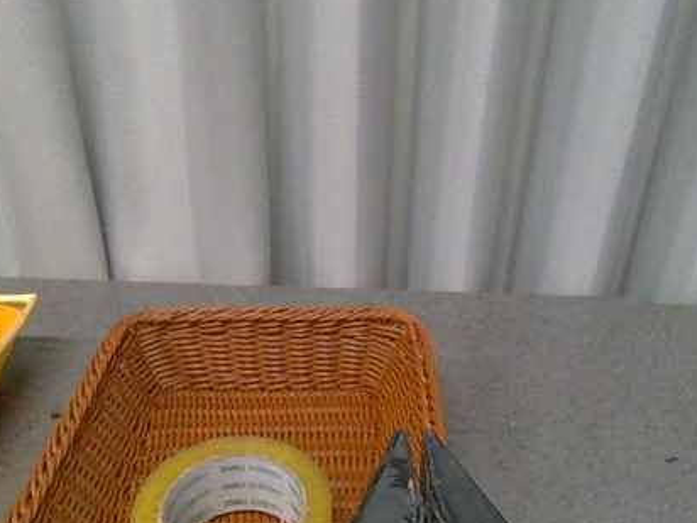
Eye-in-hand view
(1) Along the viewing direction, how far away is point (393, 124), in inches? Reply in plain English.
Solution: In this image, the depth of point (393, 124) is roughly 26.0 in.
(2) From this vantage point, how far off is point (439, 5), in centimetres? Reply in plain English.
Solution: From the lens, point (439, 5) is about 60.5 cm away.
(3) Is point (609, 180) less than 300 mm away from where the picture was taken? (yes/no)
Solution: no
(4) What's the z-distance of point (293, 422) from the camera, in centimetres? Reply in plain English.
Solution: The camera is separated from point (293, 422) by 50.1 cm.
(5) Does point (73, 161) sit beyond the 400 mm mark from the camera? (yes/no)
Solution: yes
